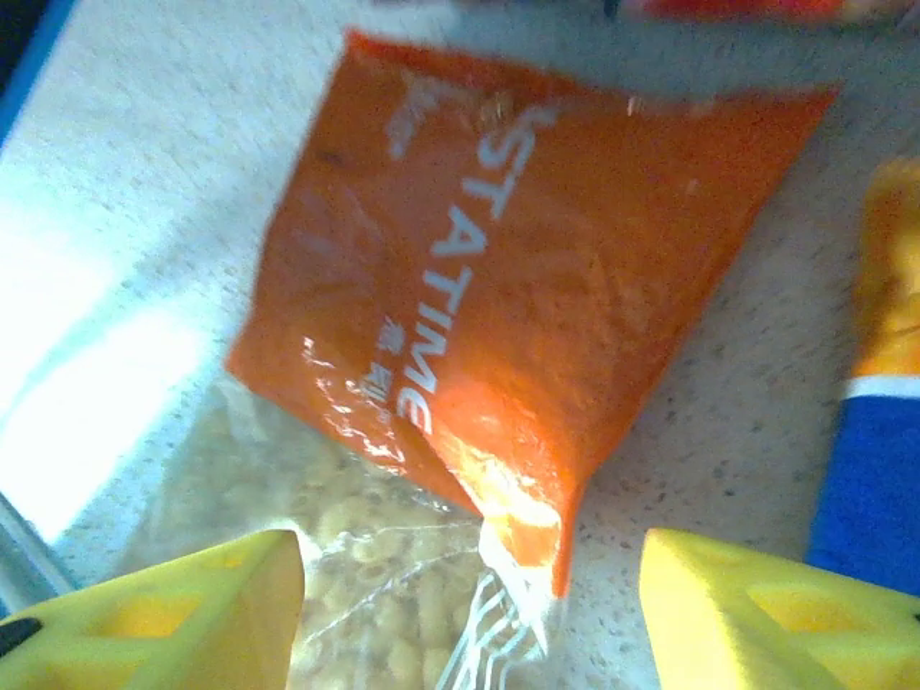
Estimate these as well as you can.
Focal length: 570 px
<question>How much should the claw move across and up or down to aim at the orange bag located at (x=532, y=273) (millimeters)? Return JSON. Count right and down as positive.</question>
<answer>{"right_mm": 17, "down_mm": -24}</answer>
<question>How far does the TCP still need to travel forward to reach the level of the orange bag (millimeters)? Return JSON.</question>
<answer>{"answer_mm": 77}</answer>
